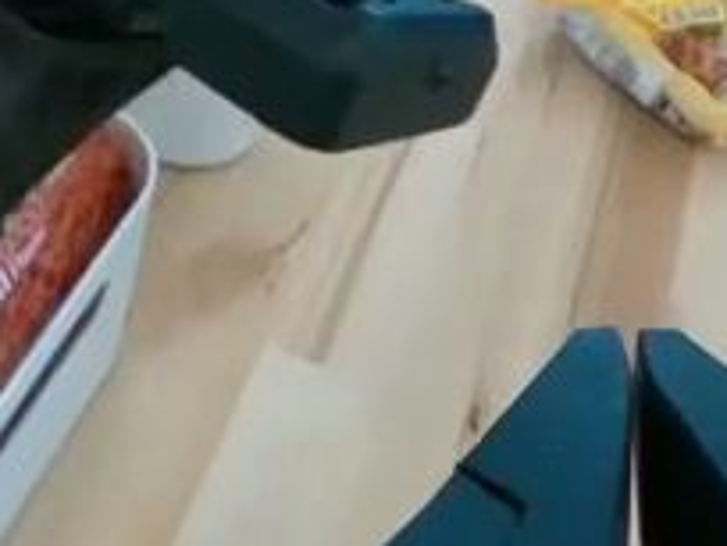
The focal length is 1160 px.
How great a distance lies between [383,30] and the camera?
162 millimetres

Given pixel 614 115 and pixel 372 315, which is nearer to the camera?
pixel 372 315

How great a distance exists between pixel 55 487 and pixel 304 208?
0.131 m

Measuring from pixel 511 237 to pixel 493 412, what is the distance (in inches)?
3.00

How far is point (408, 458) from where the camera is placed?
1.234 ft

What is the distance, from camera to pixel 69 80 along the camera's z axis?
0.713ft

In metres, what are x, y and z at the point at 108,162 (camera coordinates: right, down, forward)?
(-0.066, -0.030, 0.317)

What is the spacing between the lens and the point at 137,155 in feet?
1.070

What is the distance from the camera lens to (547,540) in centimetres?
6.6

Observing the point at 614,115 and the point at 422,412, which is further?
the point at 614,115

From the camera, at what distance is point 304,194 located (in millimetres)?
434

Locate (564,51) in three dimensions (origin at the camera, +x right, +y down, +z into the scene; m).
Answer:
(0.091, -0.099, 0.503)

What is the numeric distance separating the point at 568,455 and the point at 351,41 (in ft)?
0.314

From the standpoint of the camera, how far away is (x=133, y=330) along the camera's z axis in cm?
39.0

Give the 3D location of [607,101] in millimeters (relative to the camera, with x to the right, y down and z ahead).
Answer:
(107, -74, 489)

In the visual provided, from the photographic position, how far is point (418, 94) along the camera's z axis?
176 mm

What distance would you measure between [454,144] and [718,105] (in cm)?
10.9

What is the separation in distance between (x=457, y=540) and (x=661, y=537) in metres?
0.030

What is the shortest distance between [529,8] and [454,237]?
0.142 meters

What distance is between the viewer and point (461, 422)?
0.387m
